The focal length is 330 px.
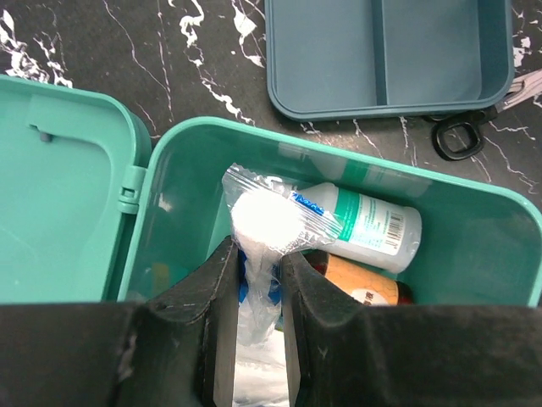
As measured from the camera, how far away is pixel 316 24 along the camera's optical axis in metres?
0.243

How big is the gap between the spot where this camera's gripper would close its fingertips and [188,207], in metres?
0.054

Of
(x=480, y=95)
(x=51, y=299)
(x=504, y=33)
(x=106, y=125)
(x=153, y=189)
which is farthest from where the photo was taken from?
(x=480, y=95)

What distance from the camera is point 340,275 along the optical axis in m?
0.207

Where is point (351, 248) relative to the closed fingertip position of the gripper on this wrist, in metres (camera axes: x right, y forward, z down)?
(0.055, 0.057, 0.008)

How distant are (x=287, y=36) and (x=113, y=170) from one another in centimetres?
16.7

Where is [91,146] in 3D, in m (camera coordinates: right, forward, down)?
(-0.087, 0.166, -0.030)

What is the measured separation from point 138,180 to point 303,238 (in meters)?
0.068

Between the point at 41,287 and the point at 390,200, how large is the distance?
21.1 cm

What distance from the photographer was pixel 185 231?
187 mm

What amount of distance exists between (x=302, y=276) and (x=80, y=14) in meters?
0.284

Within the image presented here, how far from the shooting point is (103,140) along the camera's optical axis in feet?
0.506

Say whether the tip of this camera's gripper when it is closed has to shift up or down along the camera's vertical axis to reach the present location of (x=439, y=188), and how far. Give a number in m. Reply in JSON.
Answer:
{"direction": "up", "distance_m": 0.026}

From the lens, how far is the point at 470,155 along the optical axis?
240 mm

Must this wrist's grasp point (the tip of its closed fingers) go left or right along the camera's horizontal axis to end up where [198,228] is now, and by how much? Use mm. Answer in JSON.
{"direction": "left", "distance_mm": 41}

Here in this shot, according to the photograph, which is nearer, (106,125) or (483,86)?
(106,125)

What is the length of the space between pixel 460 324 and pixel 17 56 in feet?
1.133

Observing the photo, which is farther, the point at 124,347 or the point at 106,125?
the point at 106,125

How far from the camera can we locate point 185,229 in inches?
7.41

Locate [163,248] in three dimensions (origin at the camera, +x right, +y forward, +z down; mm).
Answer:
(-49, 160, 21)

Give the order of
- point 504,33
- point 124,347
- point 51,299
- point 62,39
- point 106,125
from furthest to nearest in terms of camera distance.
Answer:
point 62,39 → point 504,33 → point 51,299 → point 106,125 → point 124,347

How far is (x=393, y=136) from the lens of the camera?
0.806 ft

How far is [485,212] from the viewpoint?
14.3cm

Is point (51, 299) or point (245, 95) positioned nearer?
point (51, 299)

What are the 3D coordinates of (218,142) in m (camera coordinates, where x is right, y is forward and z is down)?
(-0.021, 0.155, -0.030)

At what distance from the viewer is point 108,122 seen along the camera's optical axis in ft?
0.497

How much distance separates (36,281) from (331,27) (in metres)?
0.253
